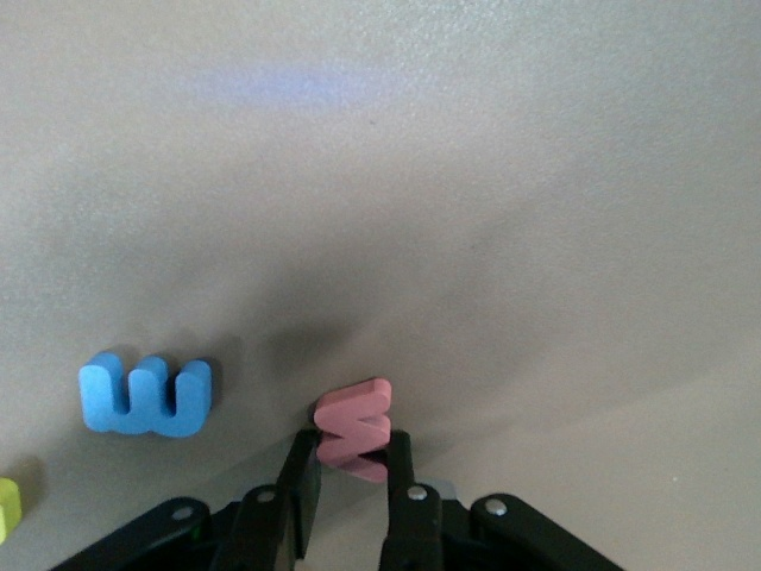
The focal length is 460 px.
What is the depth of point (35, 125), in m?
0.117
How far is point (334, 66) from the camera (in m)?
0.117
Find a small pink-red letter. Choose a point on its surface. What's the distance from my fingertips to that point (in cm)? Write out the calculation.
Where the fingertips would meet: at (352, 455), depth ≈ 16.4 cm
Small pink-red letter: at (353, 428), depth ≈ 14.7 cm
Forward = object depth − fingertip depth = 14.7 − 16.4 = -1.7 cm
Right of the fingertips ≈ 0.2 cm
Down from the fingertips ≈ -1.5 cm
Distance = √(forward² + right² + down²) = √((-1.7)² + 0.2² + (-1.5)²) = 2.3 cm
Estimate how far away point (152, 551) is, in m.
0.096
